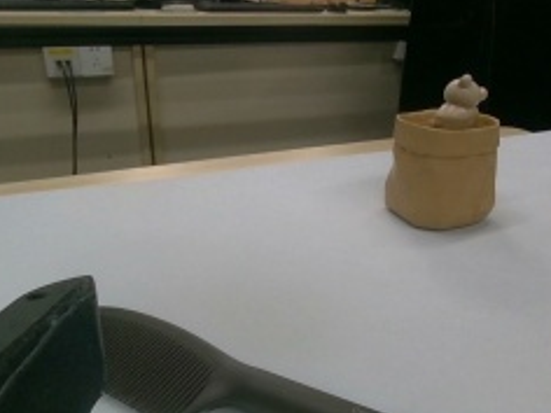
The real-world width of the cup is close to 7.5 centimeters.
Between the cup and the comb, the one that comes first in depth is the comb.
